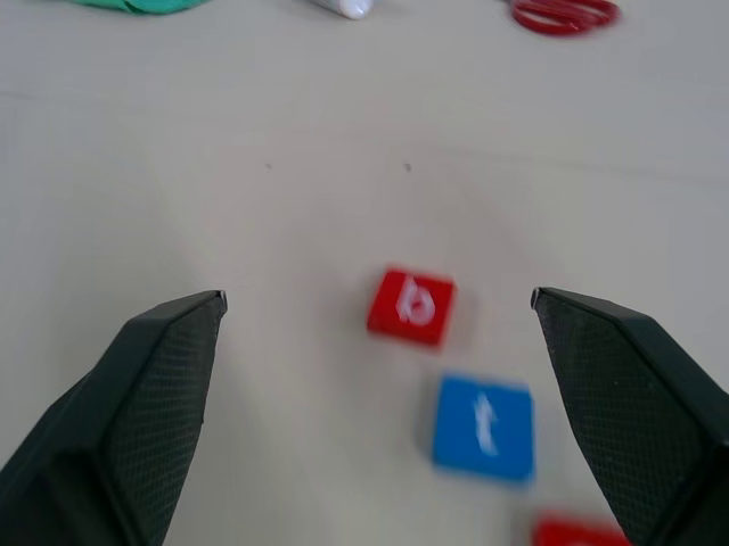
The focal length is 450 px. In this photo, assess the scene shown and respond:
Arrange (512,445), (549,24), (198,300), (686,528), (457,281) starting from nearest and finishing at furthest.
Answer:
(686,528) < (198,300) < (512,445) < (457,281) < (549,24)

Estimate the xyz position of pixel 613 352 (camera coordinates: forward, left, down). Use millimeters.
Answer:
(74, -42, 13)

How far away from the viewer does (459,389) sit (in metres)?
0.163

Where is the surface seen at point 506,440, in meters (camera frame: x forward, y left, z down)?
(0.149, -0.050, 0.056)

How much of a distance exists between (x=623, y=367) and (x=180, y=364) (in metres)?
0.073

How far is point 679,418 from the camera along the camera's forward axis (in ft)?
0.198

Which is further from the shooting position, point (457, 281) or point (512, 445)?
point (457, 281)

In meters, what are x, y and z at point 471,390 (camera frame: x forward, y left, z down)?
(0.162, -0.041, 0.042)

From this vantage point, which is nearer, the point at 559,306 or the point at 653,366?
the point at 653,366

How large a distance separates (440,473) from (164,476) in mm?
102

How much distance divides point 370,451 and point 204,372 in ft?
0.274

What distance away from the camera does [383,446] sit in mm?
154

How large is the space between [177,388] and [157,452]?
0.011m

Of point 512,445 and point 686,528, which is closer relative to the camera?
point 686,528

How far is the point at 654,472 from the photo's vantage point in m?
0.064

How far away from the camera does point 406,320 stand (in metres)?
0.186

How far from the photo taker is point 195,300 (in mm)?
91

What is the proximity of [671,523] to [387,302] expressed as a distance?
136 mm

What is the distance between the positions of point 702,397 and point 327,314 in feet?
0.487

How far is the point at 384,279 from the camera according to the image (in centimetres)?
20.1

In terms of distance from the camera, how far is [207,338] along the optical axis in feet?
0.305

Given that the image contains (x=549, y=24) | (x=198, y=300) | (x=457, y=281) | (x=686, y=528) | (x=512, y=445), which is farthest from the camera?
(x=549, y=24)

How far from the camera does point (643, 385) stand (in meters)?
0.066
